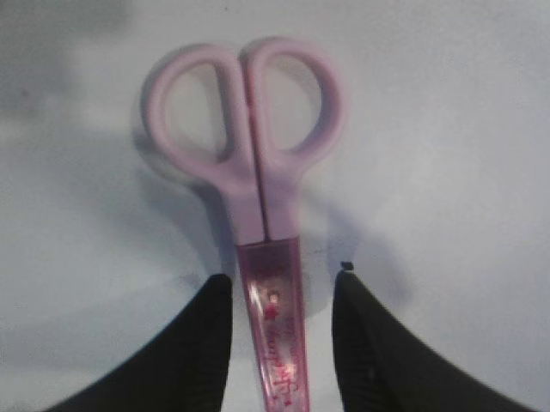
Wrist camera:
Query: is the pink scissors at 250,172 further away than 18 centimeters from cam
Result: no
